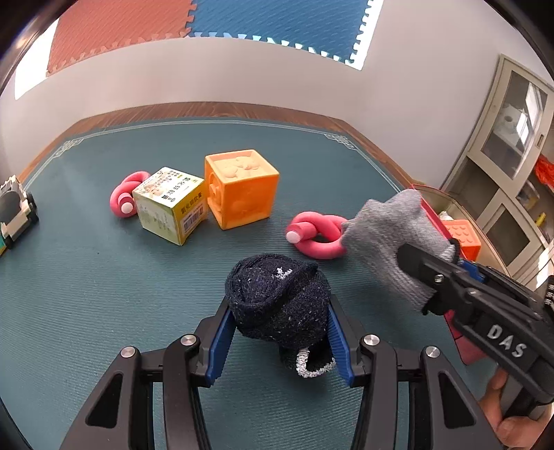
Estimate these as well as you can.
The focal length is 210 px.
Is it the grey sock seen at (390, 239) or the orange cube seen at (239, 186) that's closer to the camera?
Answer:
grey sock
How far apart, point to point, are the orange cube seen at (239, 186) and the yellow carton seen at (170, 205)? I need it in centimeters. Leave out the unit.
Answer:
5.8
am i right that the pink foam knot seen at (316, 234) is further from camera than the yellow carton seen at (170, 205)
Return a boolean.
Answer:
true
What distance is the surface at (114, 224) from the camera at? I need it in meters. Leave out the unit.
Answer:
0.169
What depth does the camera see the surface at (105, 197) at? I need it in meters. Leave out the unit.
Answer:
0.189
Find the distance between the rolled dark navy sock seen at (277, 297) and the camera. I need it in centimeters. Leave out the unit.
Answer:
9.1
